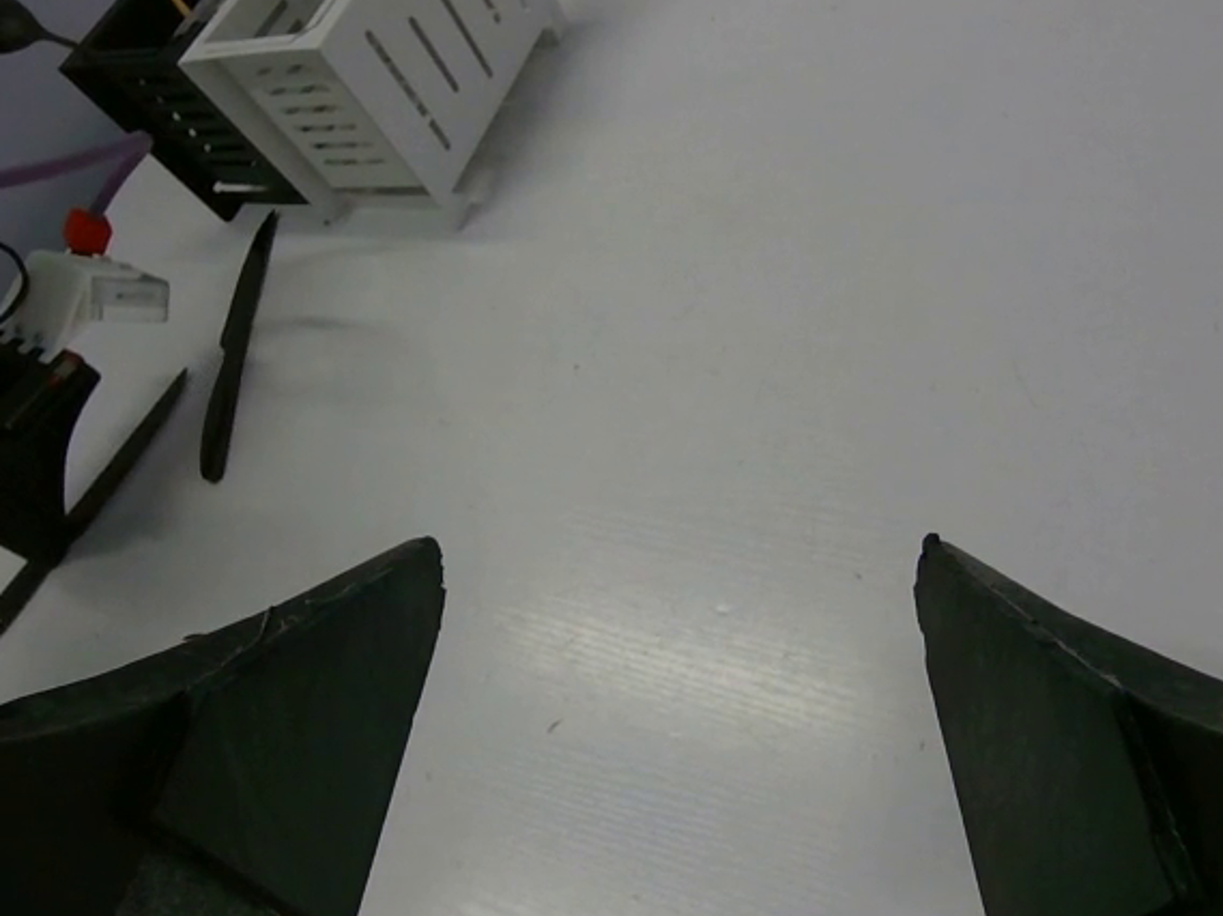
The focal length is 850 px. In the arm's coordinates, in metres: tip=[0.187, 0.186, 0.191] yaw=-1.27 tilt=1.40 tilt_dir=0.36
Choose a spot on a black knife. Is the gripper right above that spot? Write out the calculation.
Black knife: at (218, 435)
Spot straight below the gripper: (861, 755)
Error right in the image: about -0.353 m
Error up in the image: about 0.192 m
Image right, in the arm's axes = (cos(yaw), sin(yaw)) = (cos(-1.27), sin(-1.27)) = (0.296, -0.955)
Image up, in the arm's axes = (-sin(yaw), cos(yaw)) = (0.955, 0.296)
Move = error right * image right + error up * image up = -0.353 * (0.296, -0.955) + 0.192 * (0.955, 0.296) = (0.079, 0.394) m
Goal = tip + move = (0.187, 0.186) + (0.079, 0.394) = (0.266, 0.580) m
Distance to move = sqrt(0.079^2 + 0.394^2) = 0.402 m
Lined up (within 0.02 m)? 0.402 >= 0.02, so no
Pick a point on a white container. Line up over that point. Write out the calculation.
White container: at (366, 69)
Spot straight below the gripper: (861, 755)
Error right in the image: about -0.207 m
Error up in the image: about 0.330 m
Image right, in the arm's axes = (cos(yaw), sin(yaw)) = (cos(-1.27), sin(-1.27)) = (0.296, -0.955)
Image up, in the arm's axes = (-sin(yaw), cos(yaw)) = (0.955, 0.296)
Move = error right * image right + error up * image up = -0.207 * (0.296, -0.955) + 0.330 * (0.955, 0.296) = (0.254, 0.295) m
Goal = tip + move = (0.187, 0.186) + (0.254, 0.295) = (0.441, 0.481) m
Distance to move = sqrt(0.254^2 + 0.295^2) = 0.389 m
Lined up already (within 0.02 m)? 0.389 >= 0.02, so no
